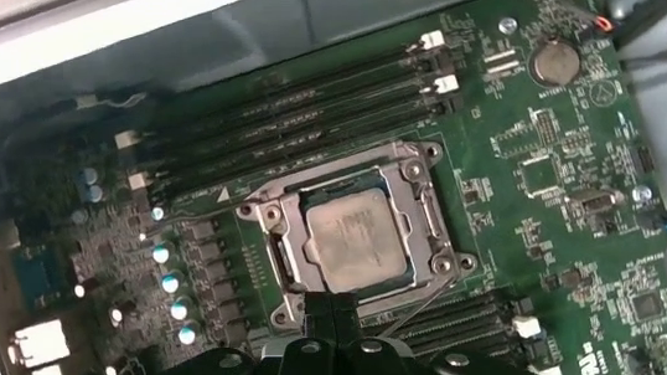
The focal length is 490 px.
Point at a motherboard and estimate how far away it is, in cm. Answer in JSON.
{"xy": [448, 168], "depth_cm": 23.5}
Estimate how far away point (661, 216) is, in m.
0.217
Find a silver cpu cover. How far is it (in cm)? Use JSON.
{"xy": [363, 240], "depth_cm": 22.9}
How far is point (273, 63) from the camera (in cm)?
23.7
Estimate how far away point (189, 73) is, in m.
0.226
